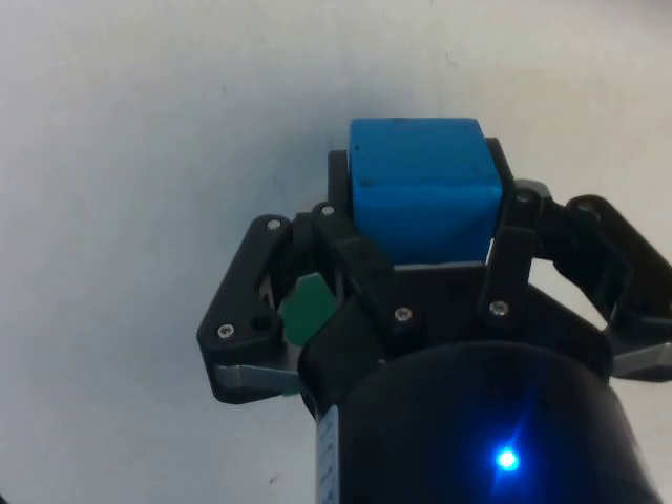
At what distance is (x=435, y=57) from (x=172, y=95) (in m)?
0.129

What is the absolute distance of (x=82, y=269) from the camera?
38.6 cm

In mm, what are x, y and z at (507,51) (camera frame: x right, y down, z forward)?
(80, -100, 303)

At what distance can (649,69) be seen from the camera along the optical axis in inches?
12.16

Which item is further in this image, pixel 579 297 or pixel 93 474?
pixel 93 474

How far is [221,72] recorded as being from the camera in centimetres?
30.9

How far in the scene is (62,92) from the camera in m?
0.315

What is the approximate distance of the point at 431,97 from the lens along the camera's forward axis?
0.317m

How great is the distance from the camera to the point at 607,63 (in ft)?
1.007

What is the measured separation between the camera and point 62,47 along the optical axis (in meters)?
0.301

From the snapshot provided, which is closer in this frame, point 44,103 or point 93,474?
point 44,103

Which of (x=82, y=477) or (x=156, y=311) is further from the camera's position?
(x=82, y=477)

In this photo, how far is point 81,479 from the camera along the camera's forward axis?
1.733ft

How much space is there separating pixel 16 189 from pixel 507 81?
0.264m

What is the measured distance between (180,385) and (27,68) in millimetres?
236

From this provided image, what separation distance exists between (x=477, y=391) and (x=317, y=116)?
23.3 cm

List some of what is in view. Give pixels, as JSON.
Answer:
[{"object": "cube", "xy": [422, 186]}]

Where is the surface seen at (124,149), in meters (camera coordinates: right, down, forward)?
(-0.111, -0.059, 0.335)
